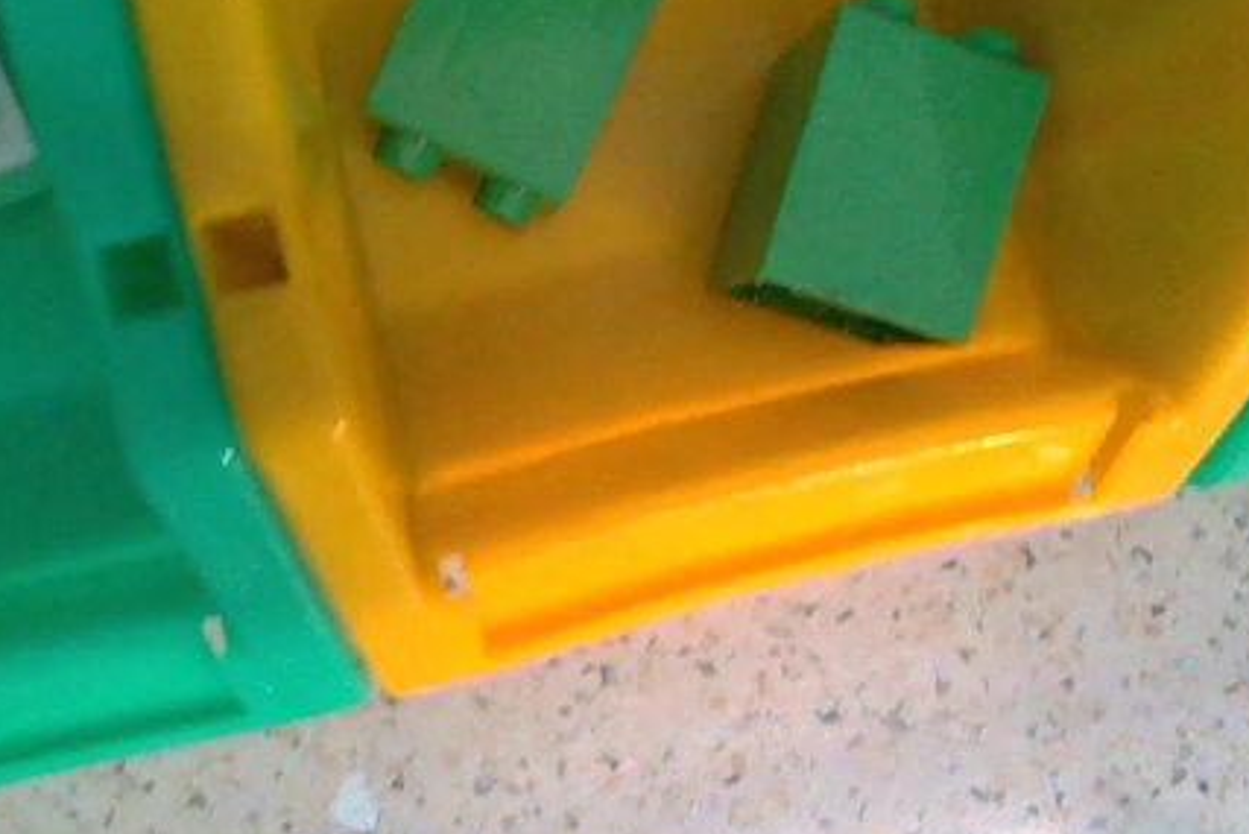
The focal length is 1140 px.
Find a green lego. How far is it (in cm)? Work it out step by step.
Location: (522, 27)
Edge pixels: (411, 6), (613, 98)
Size in pixels = sqrt((613 - 411)^2 + (98 - 6)^2) = 222 px
Actual size: about 3.1 cm
Distance = focal length * actual size / size in pixels = 1140 * 3.1 / 222 = 15.9 cm
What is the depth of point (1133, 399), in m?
0.152
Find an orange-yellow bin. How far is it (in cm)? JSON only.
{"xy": [527, 443], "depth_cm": 18.0}
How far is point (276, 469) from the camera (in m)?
0.109
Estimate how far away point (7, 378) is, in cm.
17.3
